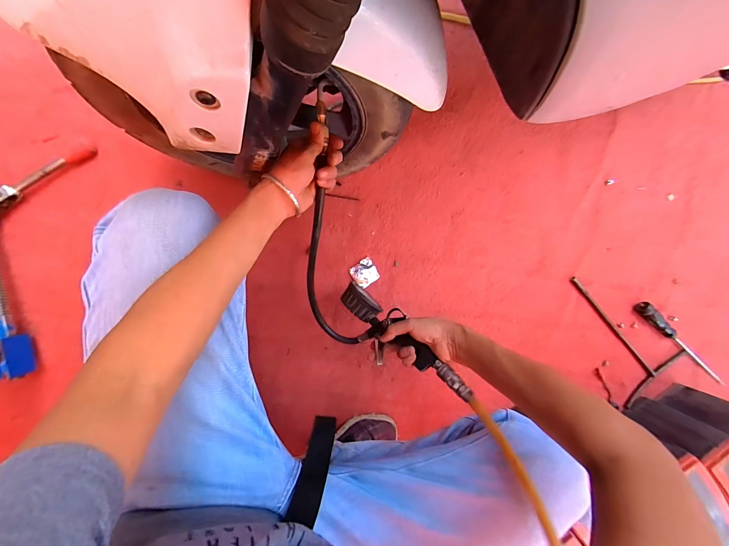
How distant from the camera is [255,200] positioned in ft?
1.065

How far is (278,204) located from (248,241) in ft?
0.183

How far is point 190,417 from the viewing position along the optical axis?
1.072ft

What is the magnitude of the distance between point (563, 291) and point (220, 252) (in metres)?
0.673

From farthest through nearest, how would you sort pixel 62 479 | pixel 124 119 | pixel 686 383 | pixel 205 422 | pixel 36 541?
pixel 686 383, pixel 124 119, pixel 205 422, pixel 62 479, pixel 36 541

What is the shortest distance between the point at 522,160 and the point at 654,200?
30.8 cm

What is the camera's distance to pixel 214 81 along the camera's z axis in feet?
0.712

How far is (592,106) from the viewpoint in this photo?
399 mm

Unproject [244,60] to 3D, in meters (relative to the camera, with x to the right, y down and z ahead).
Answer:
(-0.079, -0.140, 0.205)

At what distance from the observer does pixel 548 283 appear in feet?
2.163

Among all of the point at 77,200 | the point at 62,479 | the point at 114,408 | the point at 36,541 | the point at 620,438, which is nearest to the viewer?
the point at 36,541

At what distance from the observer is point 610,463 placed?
0.803 feet

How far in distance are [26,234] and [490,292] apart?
905mm

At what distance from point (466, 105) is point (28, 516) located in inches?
29.31

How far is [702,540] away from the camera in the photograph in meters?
0.205

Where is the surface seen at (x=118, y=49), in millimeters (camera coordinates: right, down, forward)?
(-177, -161, 224)

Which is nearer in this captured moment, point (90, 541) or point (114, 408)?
point (90, 541)

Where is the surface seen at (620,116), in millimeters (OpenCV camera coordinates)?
(548, -336, 667)

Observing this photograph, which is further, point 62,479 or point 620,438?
point 620,438

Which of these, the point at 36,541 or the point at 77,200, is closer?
the point at 36,541

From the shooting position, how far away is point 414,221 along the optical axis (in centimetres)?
63.0

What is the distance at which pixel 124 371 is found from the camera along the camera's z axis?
8.59 inches

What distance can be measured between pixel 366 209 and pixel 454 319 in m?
0.288
